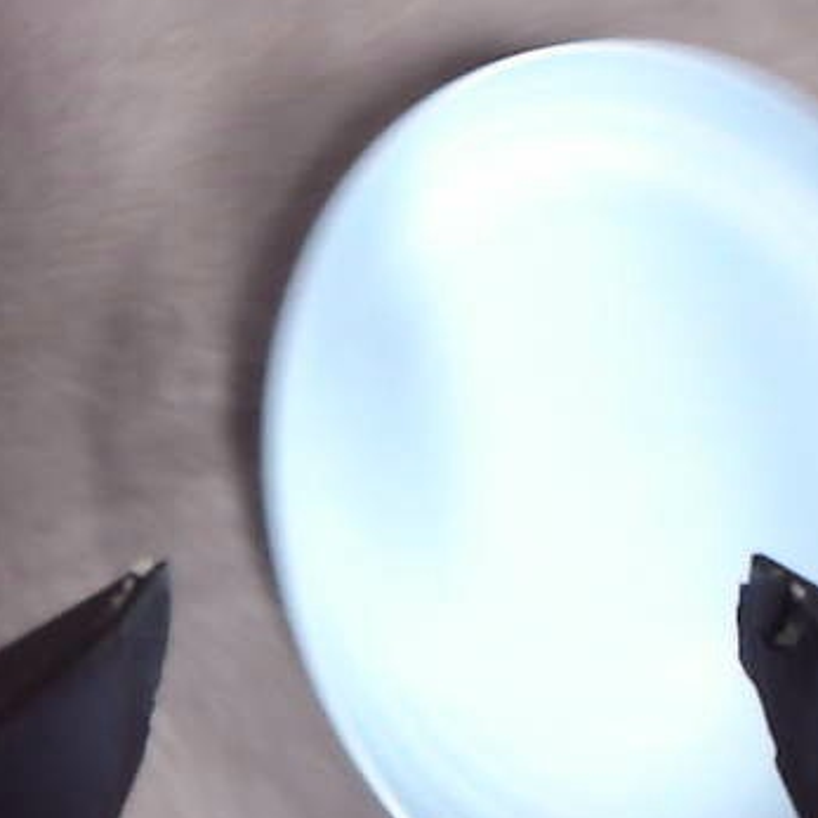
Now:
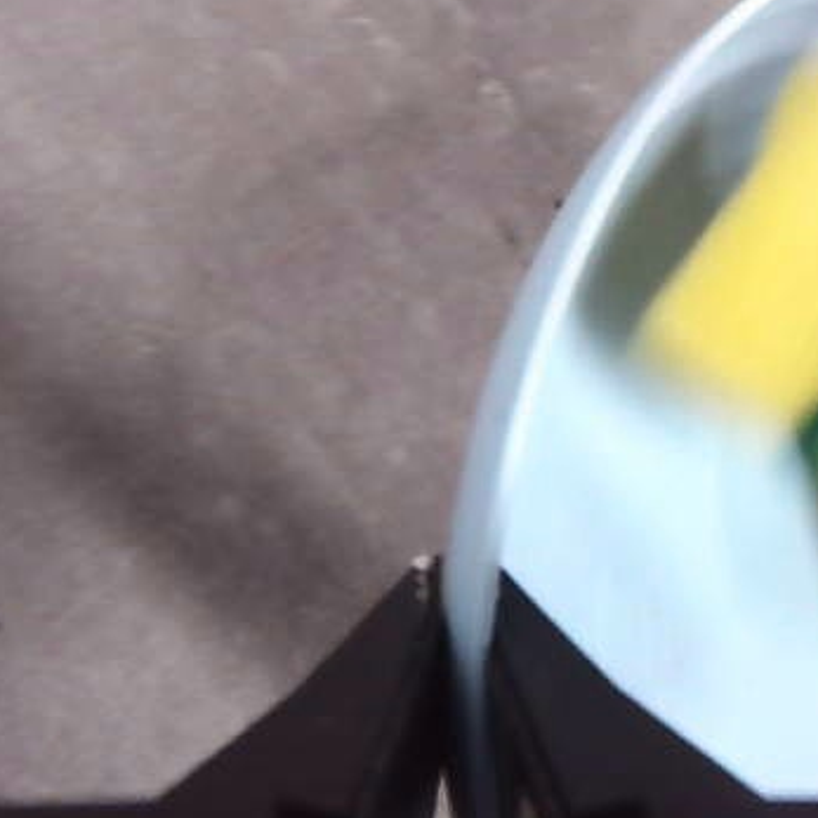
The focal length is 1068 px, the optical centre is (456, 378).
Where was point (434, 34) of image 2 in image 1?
out of view
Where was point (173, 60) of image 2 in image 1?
out of view
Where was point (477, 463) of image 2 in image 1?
moved
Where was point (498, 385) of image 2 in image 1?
moved
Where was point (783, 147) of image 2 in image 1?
out of view
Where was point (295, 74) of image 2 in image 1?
out of view
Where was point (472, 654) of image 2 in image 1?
on the gripper
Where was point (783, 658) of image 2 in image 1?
out of view
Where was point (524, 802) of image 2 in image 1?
on the gripper
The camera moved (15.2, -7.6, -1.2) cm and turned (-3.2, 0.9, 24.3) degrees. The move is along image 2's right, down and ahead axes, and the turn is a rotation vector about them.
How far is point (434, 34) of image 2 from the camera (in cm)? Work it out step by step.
In image 1: out of view, so can't triangulate
Estimated depth ≈ 37.1 cm
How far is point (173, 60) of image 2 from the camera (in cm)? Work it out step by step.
In image 1: out of view, so can't triangulate
Estimated depth ≈ 33.4 cm
